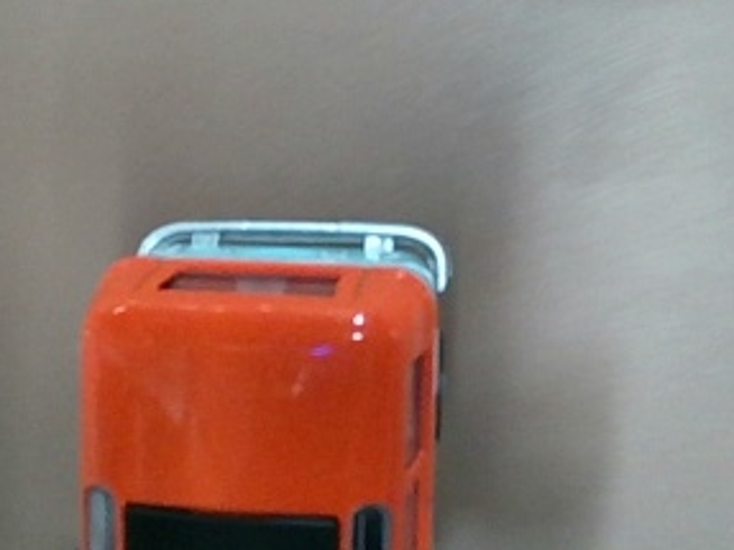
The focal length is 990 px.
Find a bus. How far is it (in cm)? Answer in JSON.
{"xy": [262, 356], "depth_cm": 11.5}
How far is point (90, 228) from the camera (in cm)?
18.2
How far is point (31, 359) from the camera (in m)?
0.185
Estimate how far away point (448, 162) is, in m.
0.178
